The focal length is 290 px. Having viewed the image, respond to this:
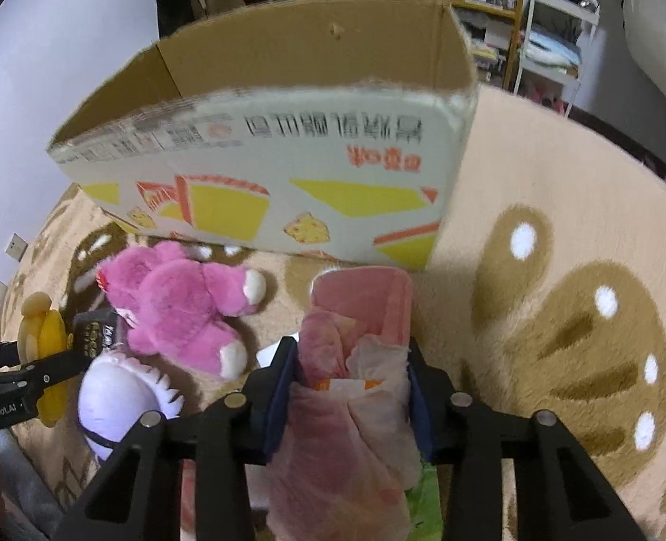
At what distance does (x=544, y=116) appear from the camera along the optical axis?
0.220 meters

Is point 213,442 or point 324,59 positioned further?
point 324,59

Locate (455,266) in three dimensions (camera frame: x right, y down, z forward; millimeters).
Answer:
(71, -2, 160)

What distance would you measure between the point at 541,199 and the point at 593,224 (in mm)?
50

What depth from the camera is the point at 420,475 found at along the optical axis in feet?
0.280

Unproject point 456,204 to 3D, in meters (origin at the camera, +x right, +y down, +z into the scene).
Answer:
(0.081, -0.044, 0.178)

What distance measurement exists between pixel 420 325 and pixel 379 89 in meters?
0.118

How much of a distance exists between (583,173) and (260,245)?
10.76 inches

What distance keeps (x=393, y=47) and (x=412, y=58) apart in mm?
15

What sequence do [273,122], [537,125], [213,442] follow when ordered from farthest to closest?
[537,125] → [273,122] → [213,442]

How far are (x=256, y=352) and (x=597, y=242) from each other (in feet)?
0.798

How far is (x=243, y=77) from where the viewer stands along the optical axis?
0.202 meters

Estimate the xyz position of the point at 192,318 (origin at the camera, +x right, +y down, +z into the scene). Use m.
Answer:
(-0.070, 0.024, 0.133)

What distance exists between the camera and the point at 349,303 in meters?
0.113

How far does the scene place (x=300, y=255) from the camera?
6.84 inches

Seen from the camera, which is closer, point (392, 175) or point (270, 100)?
point (270, 100)

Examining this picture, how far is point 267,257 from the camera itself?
0.595 feet

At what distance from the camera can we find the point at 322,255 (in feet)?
0.547

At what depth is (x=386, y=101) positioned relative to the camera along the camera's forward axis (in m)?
0.068

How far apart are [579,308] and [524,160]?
0.128 meters

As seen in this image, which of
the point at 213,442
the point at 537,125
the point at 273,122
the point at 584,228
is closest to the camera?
the point at 213,442

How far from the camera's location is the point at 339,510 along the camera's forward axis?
6.7 cm

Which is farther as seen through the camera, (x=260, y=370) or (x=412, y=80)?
(x=412, y=80)
